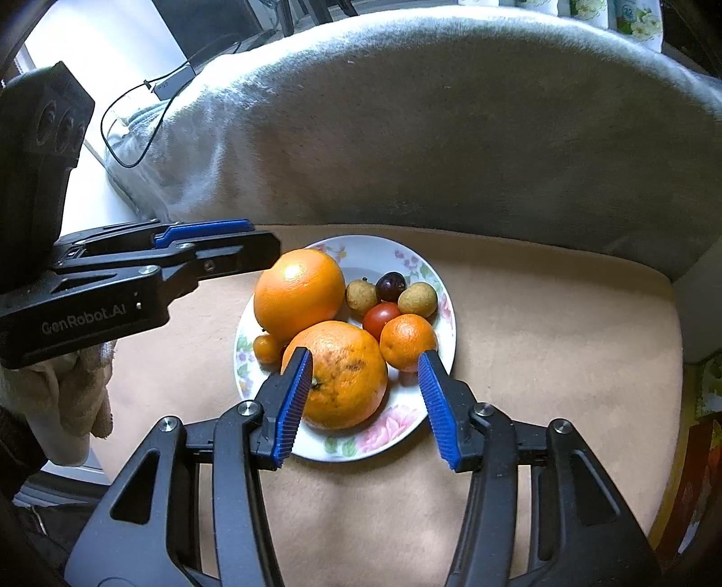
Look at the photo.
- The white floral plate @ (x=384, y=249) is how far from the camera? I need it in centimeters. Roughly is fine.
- The camera is 22 cm from the white floral plate @ (x=384, y=249).
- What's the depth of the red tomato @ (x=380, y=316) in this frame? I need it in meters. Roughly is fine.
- I'd say 0.19 m.
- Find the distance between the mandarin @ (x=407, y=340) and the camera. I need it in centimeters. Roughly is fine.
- Maybe 16 cm.
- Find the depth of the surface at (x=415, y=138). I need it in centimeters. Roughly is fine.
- Somewhere near 16 cm.
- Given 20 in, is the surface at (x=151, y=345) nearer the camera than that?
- Yes
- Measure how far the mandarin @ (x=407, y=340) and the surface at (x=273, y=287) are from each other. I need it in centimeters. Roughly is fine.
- I get 10 cm.
